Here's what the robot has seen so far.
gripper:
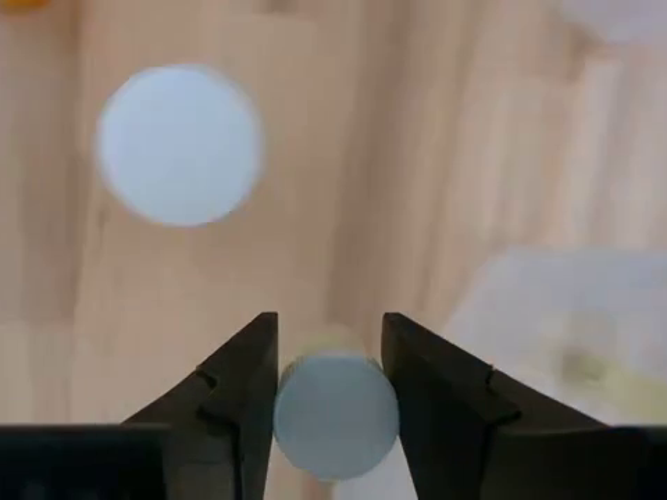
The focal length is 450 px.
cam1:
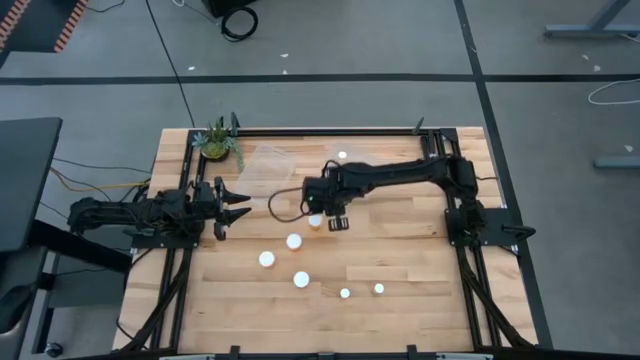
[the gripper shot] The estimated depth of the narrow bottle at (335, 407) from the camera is 3.6 inches.
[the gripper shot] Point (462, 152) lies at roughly 8.8 inches from the camera.
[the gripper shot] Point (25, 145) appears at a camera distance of 6.6 inches.
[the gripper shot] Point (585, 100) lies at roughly 9.4 inches from the camera.
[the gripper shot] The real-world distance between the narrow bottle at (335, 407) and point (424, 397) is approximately 0.7 inches.
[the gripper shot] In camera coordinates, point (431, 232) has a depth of 8.9 inches.
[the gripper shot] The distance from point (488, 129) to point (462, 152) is 0.7 inches.
